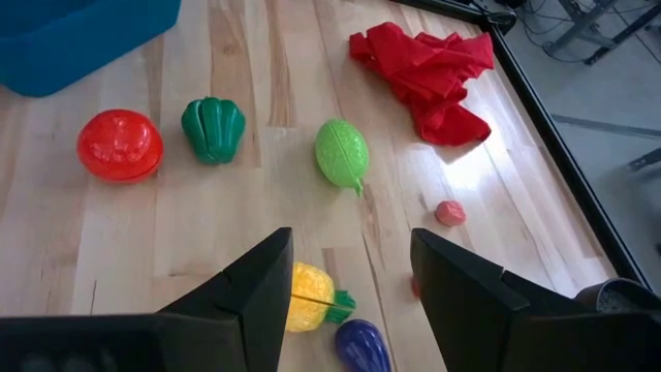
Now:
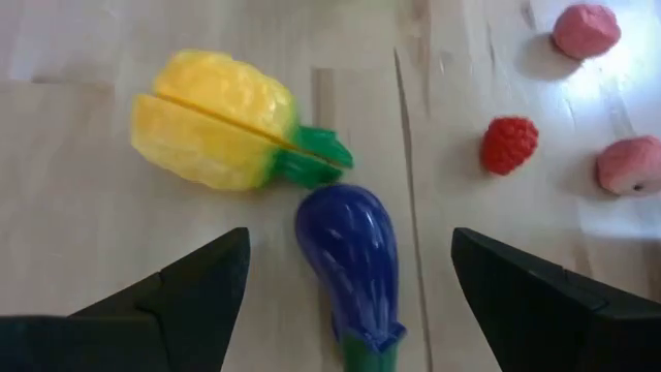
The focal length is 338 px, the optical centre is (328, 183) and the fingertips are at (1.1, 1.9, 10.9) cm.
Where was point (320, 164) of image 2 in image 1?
[345, 311]
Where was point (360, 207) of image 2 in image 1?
[368, 331]
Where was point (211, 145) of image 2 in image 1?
[302, 313]
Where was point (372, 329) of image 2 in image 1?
out of view
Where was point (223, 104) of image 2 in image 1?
[309, 292]
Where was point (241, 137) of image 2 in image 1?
[315, 306]
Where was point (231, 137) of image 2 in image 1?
[311, 307]
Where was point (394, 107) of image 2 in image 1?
[367, 267]
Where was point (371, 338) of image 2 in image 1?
out of view
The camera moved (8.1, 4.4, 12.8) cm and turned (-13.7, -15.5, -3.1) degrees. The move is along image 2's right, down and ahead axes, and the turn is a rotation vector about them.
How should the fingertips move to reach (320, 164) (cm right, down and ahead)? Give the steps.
In image 1: (345, 311)
Lens distortion: small
Without the rotation = (345, 311) rotated by (13.7, 15.5, 3.1) degrees = (432, 231)
Parallax in x = 432 - 320 = 112 px
Pixels from centre = 432 - 328 = 104 px
Depth = (focal length * move right - pixels from centre * move ahead) / parallax = (338 * 8.1 - 104 * 12.8) / 112 = (2737.8 - 1331.2) / 112 = 1406.6 / 112 = 12.6 cm
Right of the camera = (x - centre x) * depth / focal length = (320 - 328) * 12.6 / 338 = -0.3 cm
Down from the camera = (y - centre y) * depth / focal length = (164 - 183) * 12.6 / 338 = -0.7 cm
From the fingertips = (right, down, depth) - fingertips = (-0.3, -0.7, 12.6) - (1.1, 1.9, 10.9) = (-1.4, -2.6, 1.7) cm
Is that point where the fingertips would close? no
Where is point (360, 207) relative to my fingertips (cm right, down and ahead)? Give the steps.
In image 1: (368, 331)
Lens distortion: small
Without the rotation = (368, 331) rotated by (13.7, 15.5, 3.1) degrees = (454, 253)
Parallax in x = 454 - 360 = 94 px
Pixels from centre = 454 - 328 = 126 px
Depth = (focal length * move right - pixels from centre * move ahead) / parallax = (338 * 8.1 - 126 * 12.8) / 94 = (2737.8 - 1612.8) / 94 = 1125 / 94 = 12.0 cm
Right of the camera = (x - centre x) * depth / focal length = (360 - 328) * 12.0 / 338 = 1.1 cm
Down from the camera = (y - centre y) * depth / focal length = (207 - 183) * 12.0 / 338 = 0.9 cm
From the fingertips = (right, down, depth) - fingertips = (1.1, 0.9, 12.0) - (1.1, 1.9, 10.9) = (0.0, -1.0, 1.1) cm
Is that point where the fingertips would close? maybe
